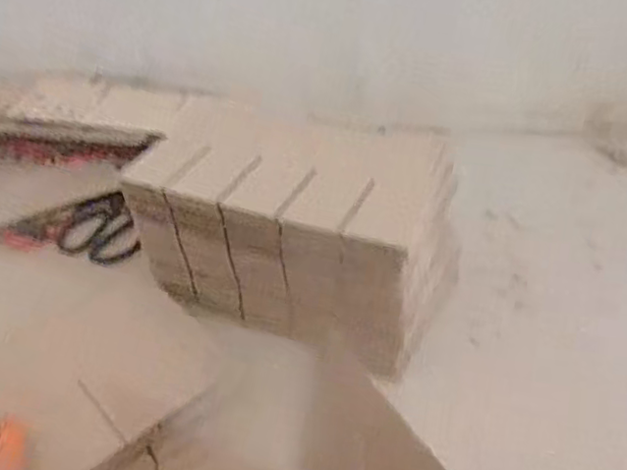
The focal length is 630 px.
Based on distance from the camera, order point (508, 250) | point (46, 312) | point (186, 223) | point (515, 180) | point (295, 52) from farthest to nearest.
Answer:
point (295, 52) > point (515, 180) > point (508, 250) > point (46, 312) > point (186, 223)

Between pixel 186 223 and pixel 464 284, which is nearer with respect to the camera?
pixel 186 223

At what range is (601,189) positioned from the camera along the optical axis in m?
0.856

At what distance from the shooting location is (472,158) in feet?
3.023

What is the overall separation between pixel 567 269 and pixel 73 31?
31.34 inches

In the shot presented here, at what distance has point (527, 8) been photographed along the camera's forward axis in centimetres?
92.7

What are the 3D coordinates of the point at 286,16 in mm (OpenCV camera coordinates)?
(-41, -331, 956)

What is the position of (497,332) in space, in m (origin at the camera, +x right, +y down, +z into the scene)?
(0.190, 0.101, 0.652)

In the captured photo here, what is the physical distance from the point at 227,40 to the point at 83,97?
241 millimetres

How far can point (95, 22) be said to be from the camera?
0.985 m

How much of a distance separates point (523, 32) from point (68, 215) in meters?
0.696

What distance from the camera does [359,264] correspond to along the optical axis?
21.62 inches

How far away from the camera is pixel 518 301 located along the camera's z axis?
2.238 ft

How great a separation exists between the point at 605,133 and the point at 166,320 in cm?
70.0

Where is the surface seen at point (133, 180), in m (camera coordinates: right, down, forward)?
(-0.170, -0.051, 0.595)

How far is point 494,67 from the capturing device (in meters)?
0.961

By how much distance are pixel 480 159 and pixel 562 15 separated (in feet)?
0.794

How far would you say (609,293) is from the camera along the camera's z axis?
0.690 m

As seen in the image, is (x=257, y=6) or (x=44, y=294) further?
(x=257, y=6)

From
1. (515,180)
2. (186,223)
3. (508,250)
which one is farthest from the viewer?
(515,180)

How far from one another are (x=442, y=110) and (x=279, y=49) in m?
0.270

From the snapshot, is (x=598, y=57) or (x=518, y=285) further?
(x=598, y=57)

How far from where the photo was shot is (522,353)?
0.630 meters
